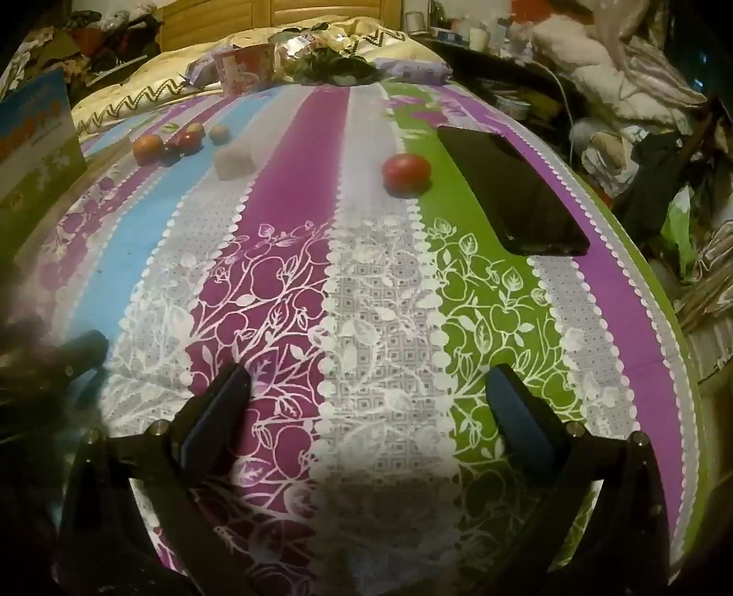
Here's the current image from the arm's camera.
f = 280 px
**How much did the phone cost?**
I can't tell the phone's price from the photo.

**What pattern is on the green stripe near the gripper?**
white leaves, vines and fruit outlines

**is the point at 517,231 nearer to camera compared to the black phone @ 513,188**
Yes.

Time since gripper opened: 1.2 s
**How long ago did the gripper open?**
The gripper opened 1.2 s ago.

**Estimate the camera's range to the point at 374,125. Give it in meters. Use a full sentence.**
From the viewpoint of this photo, the point at 374,125 is 0.243 m away.

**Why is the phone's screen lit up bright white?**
The phone's screen isn't bright white; it looks dark.

